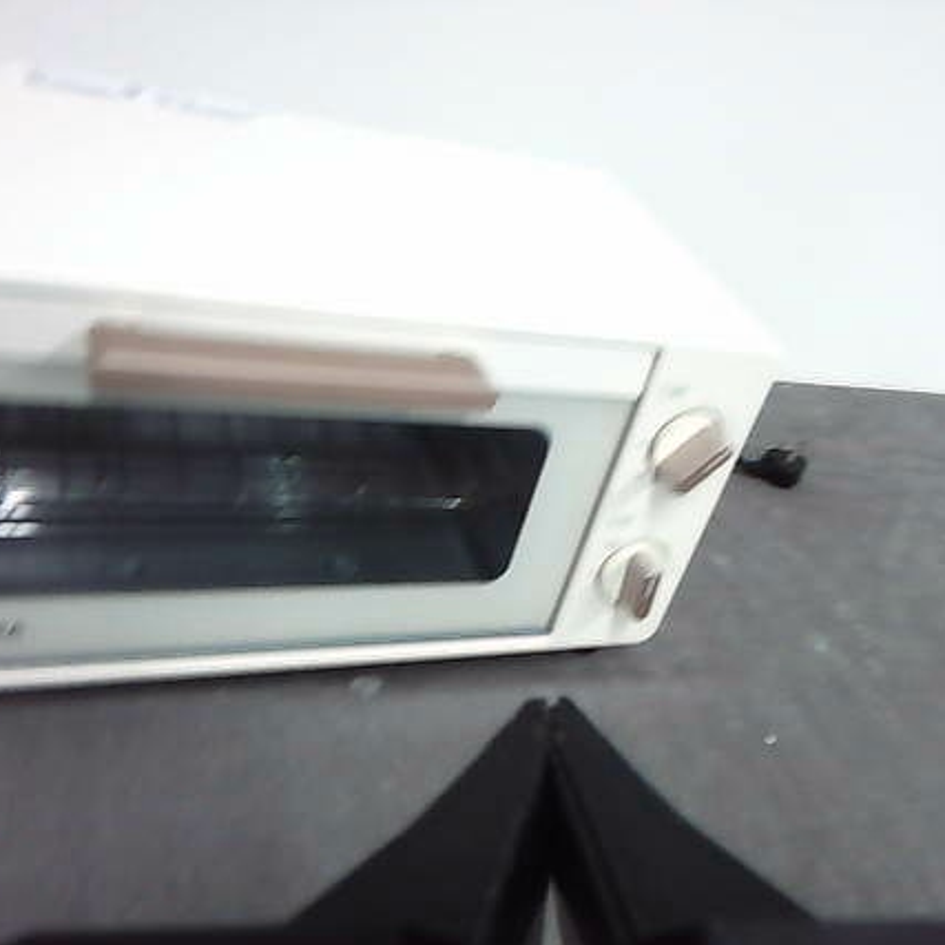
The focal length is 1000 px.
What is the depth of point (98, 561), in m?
0.388
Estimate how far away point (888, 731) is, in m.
0.582
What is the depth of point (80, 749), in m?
0.423
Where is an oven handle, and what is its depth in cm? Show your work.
Location: (136, 361)
Endpoints: (90, 356), (489, 383)
Span in pixels = sqrt((489 - 90)**2 + (383 - 356)**2) = 400 px
True span ~ 13.1 cm
Distance from the camera = focal length * true span / span in pixels = 1000 * 13.1 / 400 = 32.8 cm
